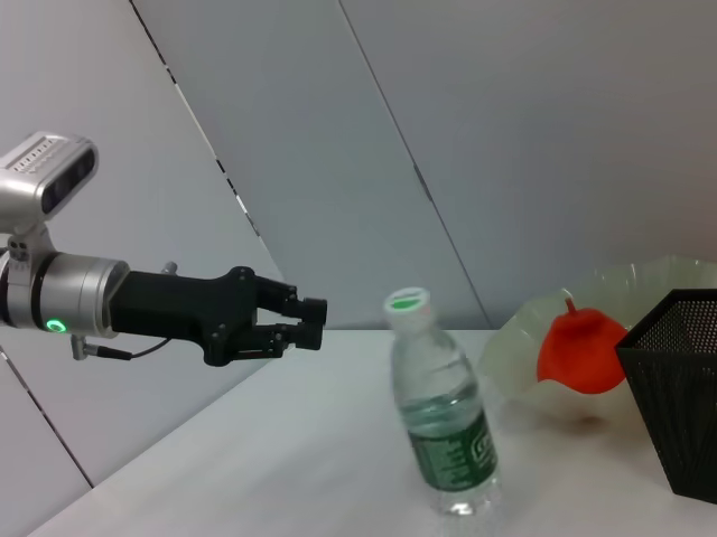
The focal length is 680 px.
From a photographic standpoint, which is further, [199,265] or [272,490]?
[199,265]

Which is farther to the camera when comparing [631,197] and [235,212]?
[235,212]

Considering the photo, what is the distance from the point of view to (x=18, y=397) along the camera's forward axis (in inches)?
35.31

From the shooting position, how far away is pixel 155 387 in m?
1.003

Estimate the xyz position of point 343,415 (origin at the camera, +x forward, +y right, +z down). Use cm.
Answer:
(77.9, -2.6, 16.7)

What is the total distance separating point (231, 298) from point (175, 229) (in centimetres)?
56.6

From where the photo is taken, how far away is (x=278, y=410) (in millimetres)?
885

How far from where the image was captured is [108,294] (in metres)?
0.489

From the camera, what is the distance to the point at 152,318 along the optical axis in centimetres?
49.5

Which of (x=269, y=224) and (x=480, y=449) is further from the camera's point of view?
(x=269, y=224)

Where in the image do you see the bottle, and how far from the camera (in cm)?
[440, 397], 45.9 cm

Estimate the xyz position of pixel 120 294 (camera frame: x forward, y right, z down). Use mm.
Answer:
(497, -179, 18)

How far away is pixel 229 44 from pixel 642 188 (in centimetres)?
56.8

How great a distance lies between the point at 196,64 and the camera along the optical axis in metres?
0.980

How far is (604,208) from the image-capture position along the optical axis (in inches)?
25.30

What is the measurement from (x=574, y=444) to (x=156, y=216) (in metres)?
0.711

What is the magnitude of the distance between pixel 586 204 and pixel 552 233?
0.182 ft

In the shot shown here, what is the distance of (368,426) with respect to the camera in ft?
2.372
